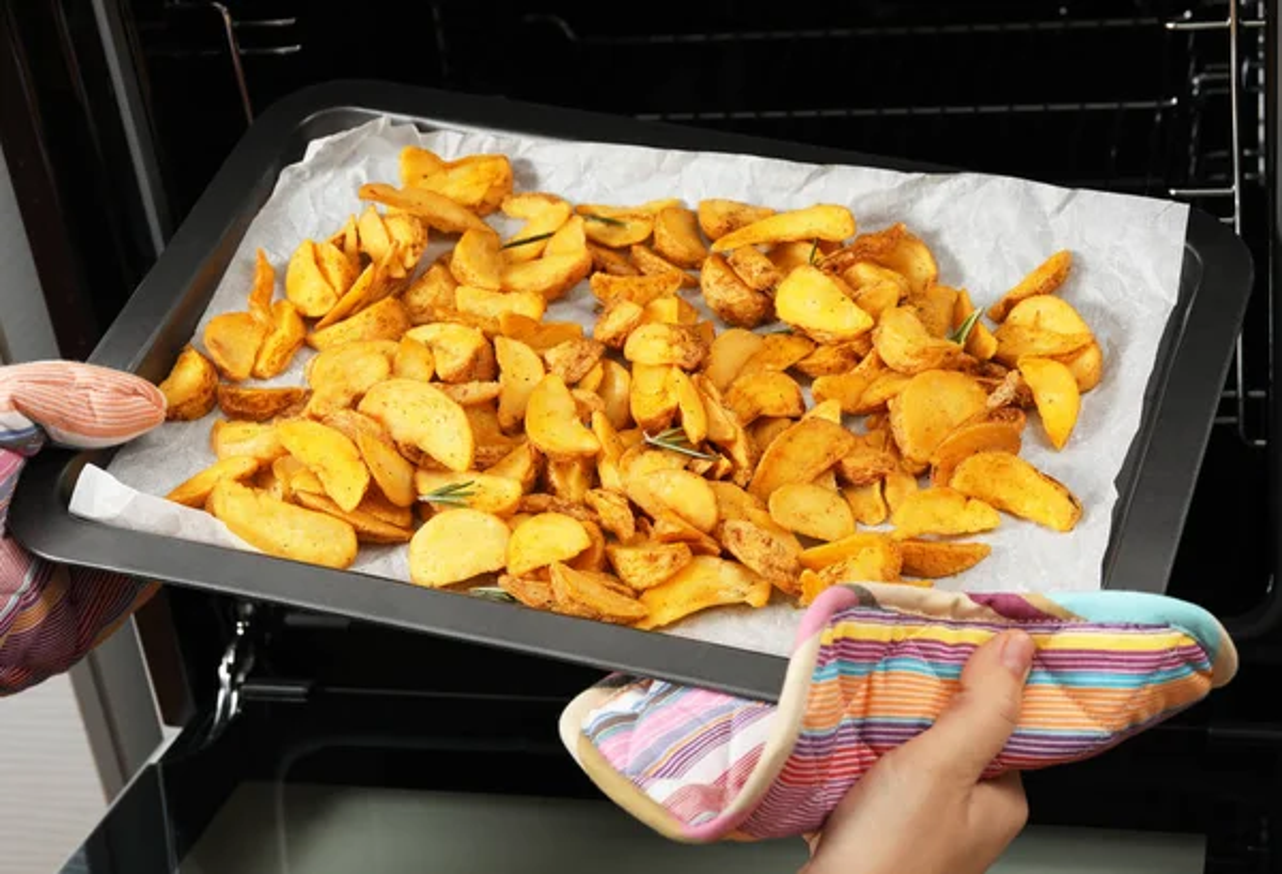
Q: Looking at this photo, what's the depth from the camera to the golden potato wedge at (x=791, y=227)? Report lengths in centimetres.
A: 114.0 cm.
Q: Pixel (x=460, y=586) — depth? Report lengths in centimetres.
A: 103.1 cm.
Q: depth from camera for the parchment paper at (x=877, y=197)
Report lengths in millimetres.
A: 1170 mm.
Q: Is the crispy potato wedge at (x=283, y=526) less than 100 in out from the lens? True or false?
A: True.
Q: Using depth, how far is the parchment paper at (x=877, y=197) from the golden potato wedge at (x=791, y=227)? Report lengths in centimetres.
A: 4.9 cm.
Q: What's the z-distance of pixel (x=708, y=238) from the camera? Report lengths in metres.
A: 1.172 m.
